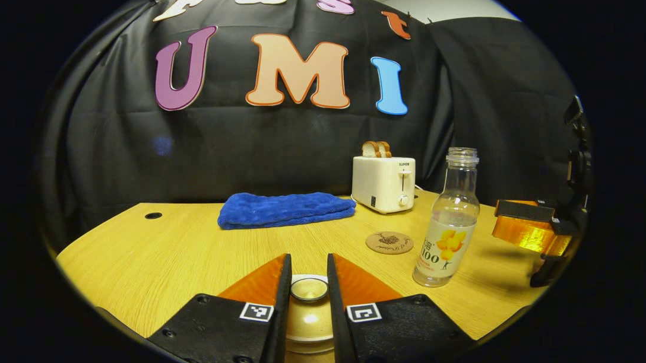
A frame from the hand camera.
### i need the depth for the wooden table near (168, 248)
Roughly 9 inches.

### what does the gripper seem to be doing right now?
it seems to be gripping or closing in on a container with a round top between its orange fingers.

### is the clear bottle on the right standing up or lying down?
it's standing upright on the table.

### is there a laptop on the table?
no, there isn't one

